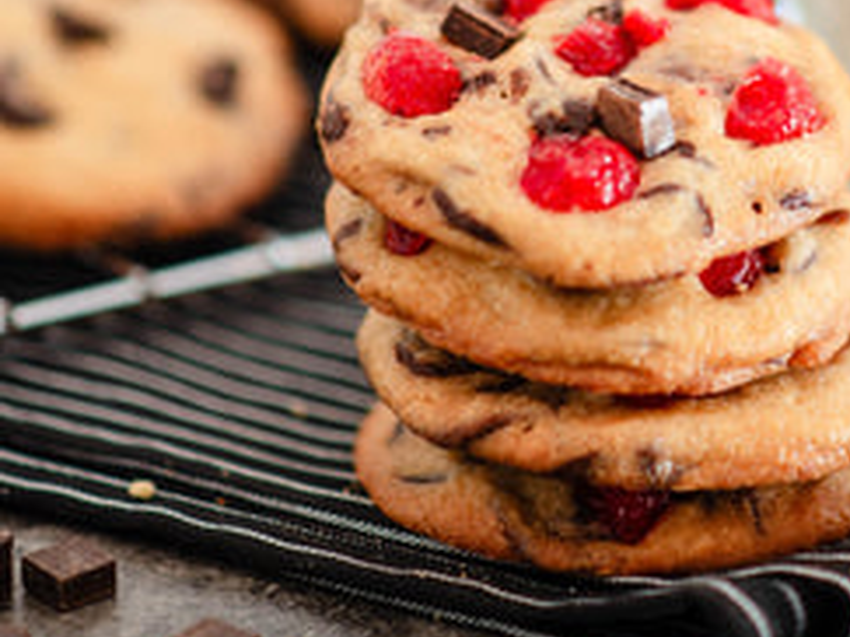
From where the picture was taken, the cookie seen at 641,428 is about 421 mm away.
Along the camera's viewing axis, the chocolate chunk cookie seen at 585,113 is 424 mm out.
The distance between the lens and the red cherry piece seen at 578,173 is 413 mm.
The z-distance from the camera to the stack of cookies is 408 mm.
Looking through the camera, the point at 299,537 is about 445 mm away.
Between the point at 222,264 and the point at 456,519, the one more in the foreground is the point at 456,519.
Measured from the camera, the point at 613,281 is 408 mm away.
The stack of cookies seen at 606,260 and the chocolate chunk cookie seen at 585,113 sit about 24 mm from each other.
